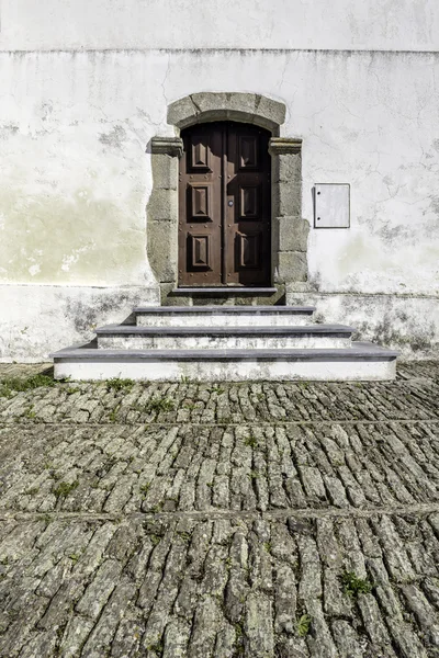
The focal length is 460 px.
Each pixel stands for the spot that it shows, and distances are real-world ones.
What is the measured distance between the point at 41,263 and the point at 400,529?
16.9ft

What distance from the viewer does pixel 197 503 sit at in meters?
2.40

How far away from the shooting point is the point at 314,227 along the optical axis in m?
5.89

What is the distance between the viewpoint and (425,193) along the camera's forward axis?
5.88 meters

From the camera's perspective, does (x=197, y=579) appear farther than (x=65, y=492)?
No

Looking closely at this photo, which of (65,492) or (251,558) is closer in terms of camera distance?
(251,558)

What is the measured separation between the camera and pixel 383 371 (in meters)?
4.64

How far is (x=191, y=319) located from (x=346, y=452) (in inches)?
106

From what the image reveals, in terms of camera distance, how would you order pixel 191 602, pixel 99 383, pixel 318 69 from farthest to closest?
pixel 318 69 → pixel 99 383 → pixel 191 602

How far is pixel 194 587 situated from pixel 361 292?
4760mm

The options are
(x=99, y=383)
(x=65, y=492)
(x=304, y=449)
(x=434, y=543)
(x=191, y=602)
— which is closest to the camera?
(x=191, y=602)

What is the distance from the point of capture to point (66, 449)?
121 inches

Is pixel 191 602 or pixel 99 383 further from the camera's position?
pixel 99 383

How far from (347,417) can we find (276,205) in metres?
3.30

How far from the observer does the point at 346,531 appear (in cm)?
214

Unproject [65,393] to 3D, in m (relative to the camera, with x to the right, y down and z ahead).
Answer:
(-1.40, 0.58, 4.23)

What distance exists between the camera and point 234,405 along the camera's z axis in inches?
152

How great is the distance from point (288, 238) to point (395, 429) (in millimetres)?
3189

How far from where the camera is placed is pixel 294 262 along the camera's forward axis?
5.90 m

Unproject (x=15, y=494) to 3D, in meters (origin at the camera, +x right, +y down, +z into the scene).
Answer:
(-1.10, 0.89, 2.52)

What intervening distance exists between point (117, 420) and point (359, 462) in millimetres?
1824

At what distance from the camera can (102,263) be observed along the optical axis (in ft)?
19.4

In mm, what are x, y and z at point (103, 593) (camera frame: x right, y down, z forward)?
(-443, 1014, 1776)
